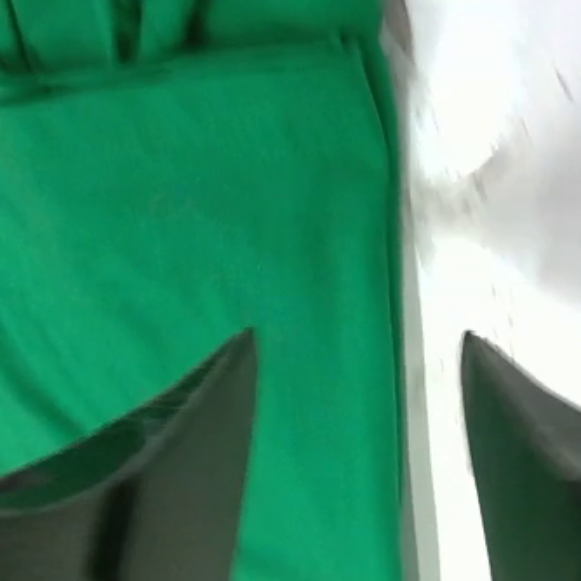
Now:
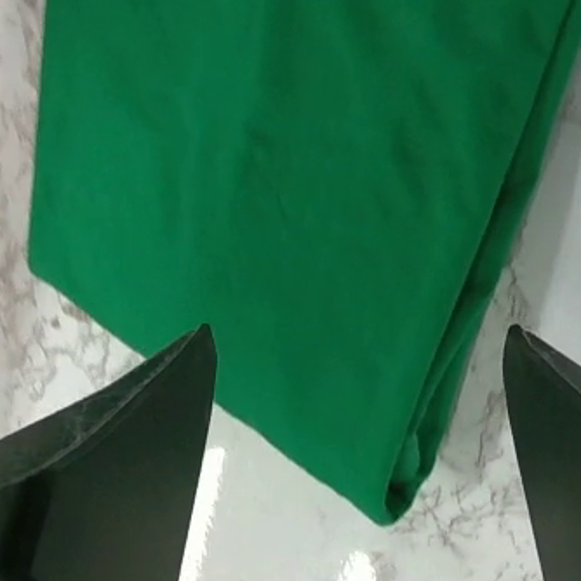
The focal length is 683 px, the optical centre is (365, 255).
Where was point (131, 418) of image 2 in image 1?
on the gripper
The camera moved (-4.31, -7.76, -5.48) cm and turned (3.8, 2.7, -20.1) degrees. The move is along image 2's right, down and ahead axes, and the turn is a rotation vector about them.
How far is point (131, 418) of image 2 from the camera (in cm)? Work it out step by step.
In image 1: it moves with the camera, so can't triangulate
Depth by eye ~ 9.9 cm
